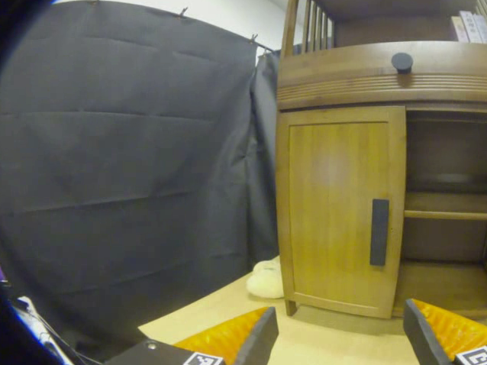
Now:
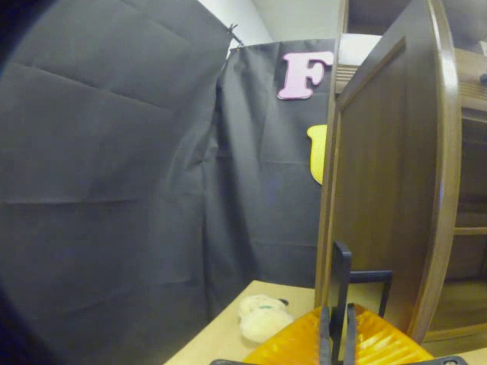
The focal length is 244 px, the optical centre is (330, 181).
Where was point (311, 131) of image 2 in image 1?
hidden
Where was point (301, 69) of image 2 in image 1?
hidden
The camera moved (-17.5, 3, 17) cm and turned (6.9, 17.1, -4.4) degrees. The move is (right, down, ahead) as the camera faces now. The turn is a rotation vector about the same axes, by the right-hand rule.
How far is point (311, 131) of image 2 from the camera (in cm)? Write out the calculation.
Match in image 1: hidden, so can't triangulate
Depth by eye ≈ 65.8 cm
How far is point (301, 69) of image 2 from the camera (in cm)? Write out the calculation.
Match in image 1: hidden, so can't triangulate
Depth by eye ≈ 67.7 cm
